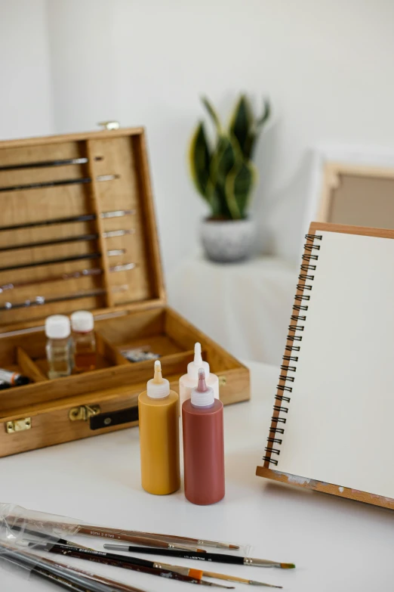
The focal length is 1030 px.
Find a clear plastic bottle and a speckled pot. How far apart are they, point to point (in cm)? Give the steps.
Clear plastic bottle: at (59, 346), depth: about 153.1 cm
Speckled pot: at (228, 240), depth: about 238.6 cm
Difference in the image plane: about 34.5 cm
Depth difference = 238.6 - 153.1 = 85.5 cm
Total distance = sqrt(difference in the image plane^2 + depth difference^2) = sqrt(34.5^2 + 85.5^2) = 92.2 cm
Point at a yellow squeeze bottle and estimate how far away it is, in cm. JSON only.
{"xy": [159, 435], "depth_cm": 121.0}
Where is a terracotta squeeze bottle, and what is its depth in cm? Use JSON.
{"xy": [203, 445], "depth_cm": 118.2}
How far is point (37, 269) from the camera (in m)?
1.666
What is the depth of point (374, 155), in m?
2.206
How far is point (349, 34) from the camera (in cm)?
222.1
